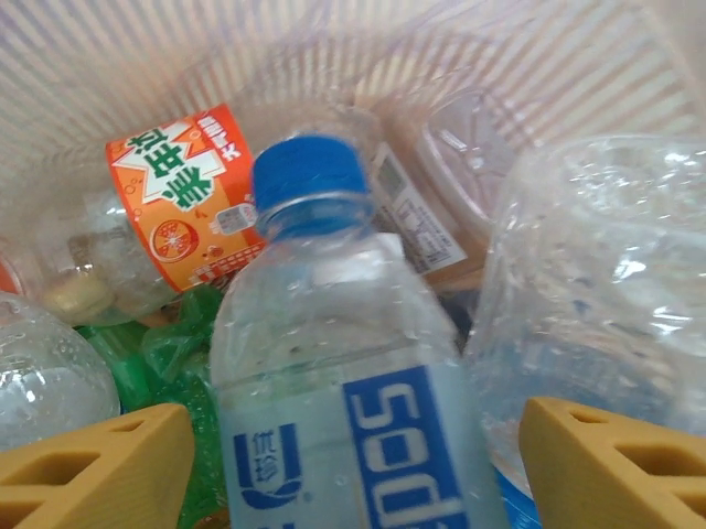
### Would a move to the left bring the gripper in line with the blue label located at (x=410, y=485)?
Nope

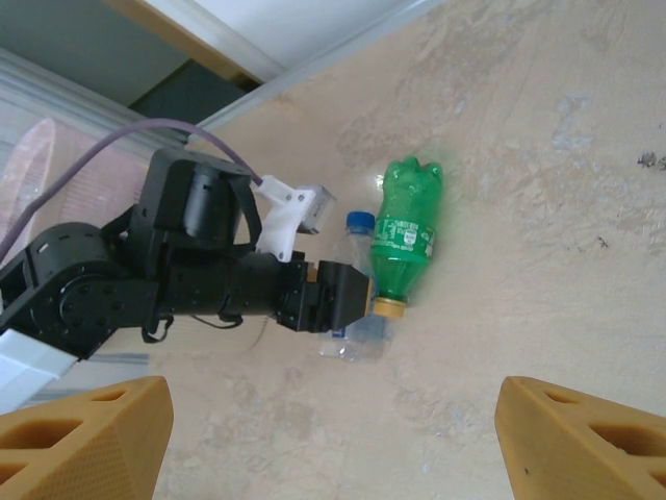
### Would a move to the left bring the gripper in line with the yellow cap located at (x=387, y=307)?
Nope

